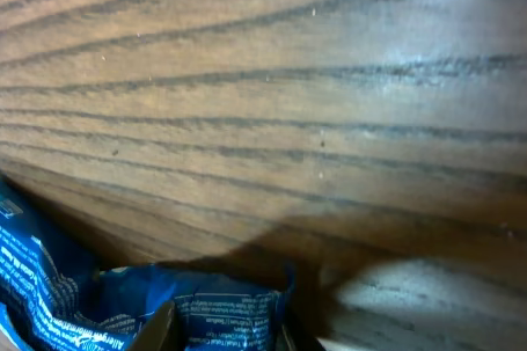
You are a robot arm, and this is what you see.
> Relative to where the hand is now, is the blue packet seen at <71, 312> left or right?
left
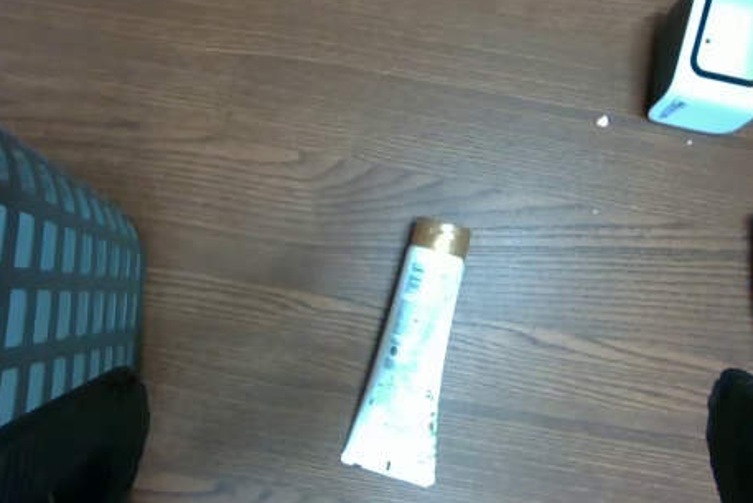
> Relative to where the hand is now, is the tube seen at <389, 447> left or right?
left
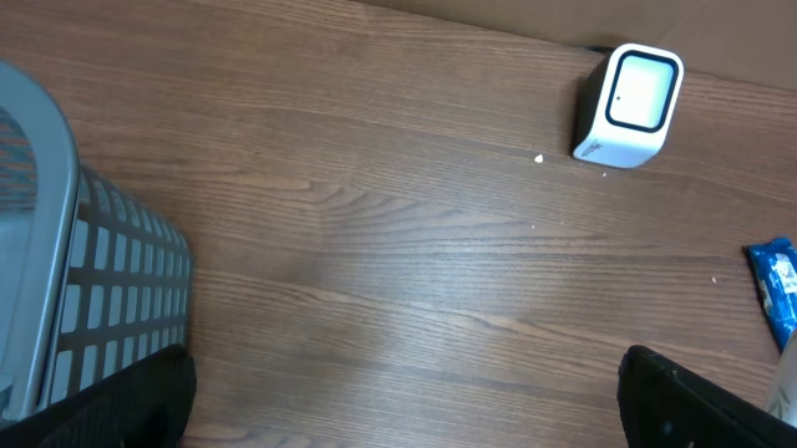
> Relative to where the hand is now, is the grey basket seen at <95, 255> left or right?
left
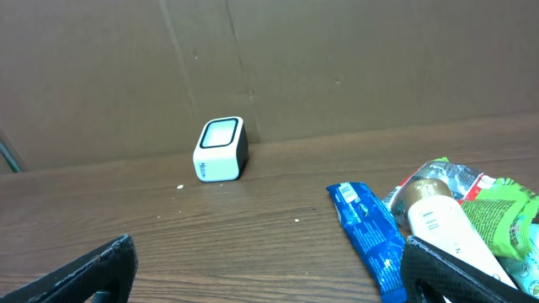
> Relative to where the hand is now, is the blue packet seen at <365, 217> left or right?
right
